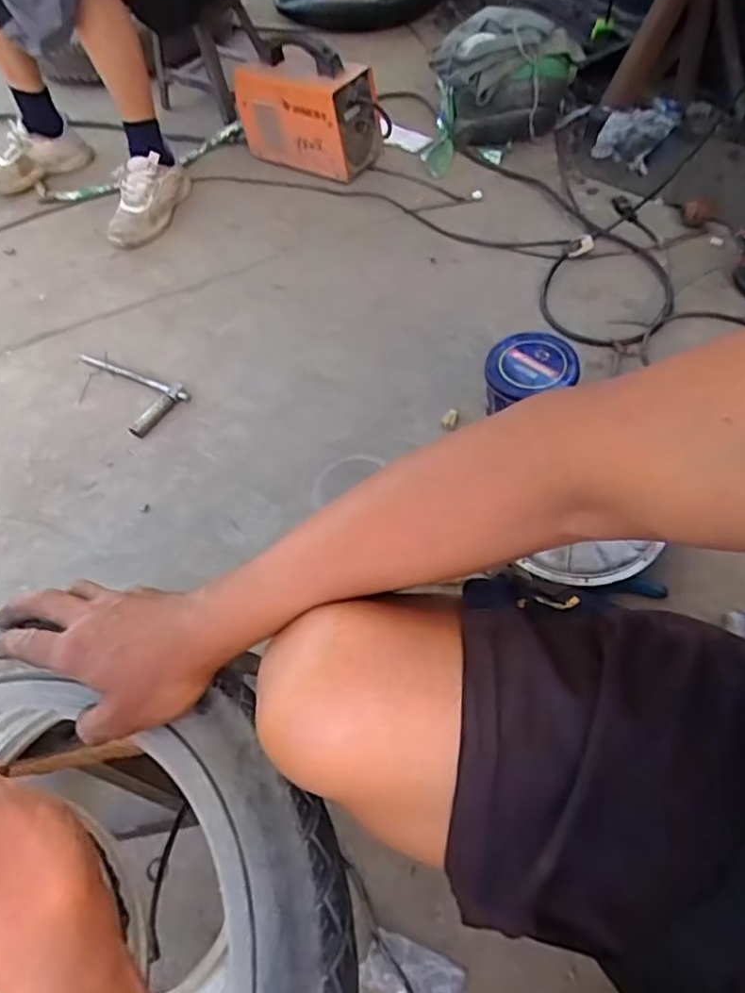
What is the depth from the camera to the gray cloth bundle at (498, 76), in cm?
99.8
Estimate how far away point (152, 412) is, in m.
1.019
